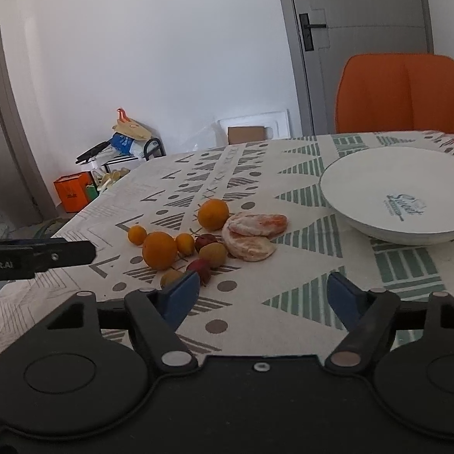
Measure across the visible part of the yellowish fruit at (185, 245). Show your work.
Actual span: about 2.6 cm
Edges: (183, 233), (188, 256)
Apparent span = sqrt((188 - 183)^2 + (256 - 233)^2) = 24 px
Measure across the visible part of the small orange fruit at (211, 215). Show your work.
Actual span: about 3.8 cm
Edges: (204, 227), (221, 200)
Apparent span = sqrt((221 - 204)^2 + (227 - 200)^2) = 32 px
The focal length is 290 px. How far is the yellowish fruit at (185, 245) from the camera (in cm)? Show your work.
Depth = focal length * actual span / apparent span = 290 * 2.6 / 24 = 31.4 cm
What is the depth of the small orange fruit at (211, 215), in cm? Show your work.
Depth = focal length * actual span / apparent span = 290 * 3.8 / 32 = 34.4 cm
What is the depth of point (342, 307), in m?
0.110
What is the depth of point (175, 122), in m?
1.870
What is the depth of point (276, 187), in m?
0.401
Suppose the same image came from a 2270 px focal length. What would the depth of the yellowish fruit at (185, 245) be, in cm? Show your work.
Depth = focal length * actual span / apparent span = 2270 * 2.6 / 24 = 245.9 cm
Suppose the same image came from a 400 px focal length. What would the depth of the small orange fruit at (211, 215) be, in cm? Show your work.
Depth = focal length * actual span / apparent span = 400 * 3.8 / 32 = 47.5 cm
